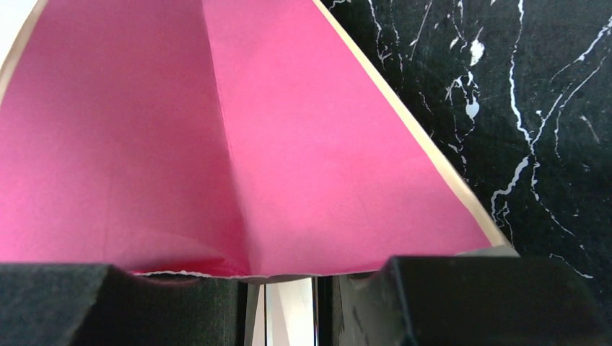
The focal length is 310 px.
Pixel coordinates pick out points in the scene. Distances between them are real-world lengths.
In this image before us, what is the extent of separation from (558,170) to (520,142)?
0.051 feet

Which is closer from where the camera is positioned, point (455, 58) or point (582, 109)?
point (582, 109)

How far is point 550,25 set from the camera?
0.328ft

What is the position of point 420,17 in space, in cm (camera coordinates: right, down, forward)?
(5.1, -7.1, 14.0)

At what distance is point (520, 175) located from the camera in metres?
0.118

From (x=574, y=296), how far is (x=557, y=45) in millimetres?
102

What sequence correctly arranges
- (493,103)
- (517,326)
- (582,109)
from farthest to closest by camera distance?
(493,103) > (582,109) > (517,326)

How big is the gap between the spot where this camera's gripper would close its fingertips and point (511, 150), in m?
0.096

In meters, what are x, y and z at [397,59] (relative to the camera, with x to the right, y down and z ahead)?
(0.046, -0.059, 0.157)

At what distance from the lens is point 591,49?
0.093m

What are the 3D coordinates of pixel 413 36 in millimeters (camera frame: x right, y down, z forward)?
(50, -66, 145)

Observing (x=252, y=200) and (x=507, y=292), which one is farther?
(x=252, y=200)

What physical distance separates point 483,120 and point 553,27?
38mm

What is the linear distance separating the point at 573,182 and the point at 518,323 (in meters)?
0.102

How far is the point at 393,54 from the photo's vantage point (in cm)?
15.8

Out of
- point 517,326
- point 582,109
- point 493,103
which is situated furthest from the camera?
point 493,103

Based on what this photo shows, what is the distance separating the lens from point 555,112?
0.104 meters

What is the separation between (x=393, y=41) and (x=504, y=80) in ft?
0.195

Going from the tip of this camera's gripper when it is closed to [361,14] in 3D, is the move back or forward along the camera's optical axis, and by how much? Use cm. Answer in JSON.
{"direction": "forward", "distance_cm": 2.1}

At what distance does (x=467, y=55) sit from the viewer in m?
0.126

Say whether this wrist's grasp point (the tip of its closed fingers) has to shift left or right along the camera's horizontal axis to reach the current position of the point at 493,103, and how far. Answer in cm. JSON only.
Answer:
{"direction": "right", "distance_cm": 8.1}

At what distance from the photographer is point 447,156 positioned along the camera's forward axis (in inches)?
5.70

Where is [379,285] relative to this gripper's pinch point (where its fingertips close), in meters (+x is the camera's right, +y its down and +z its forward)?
(0.018, -0.002, -0.107)

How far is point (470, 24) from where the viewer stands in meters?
0.121

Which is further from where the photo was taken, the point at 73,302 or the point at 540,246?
the point at 540,246

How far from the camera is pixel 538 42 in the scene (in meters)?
0.104
